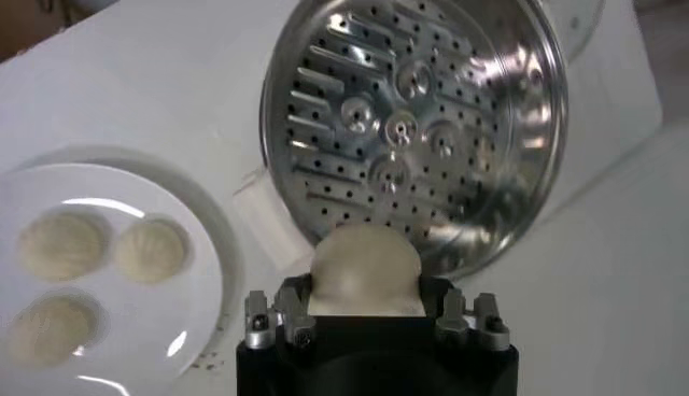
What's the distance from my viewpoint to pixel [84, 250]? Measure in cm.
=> 43.8 cm
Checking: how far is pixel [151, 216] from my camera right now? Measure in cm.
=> 45.0 cm
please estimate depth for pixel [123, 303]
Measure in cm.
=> 46.6 cm
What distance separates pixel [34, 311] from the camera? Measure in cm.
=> 42.9 cm
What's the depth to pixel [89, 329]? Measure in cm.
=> 46.2 cm
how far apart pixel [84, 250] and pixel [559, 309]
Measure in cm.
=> 68.8 cm
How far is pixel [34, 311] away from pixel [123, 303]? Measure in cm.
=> 9.2 cm
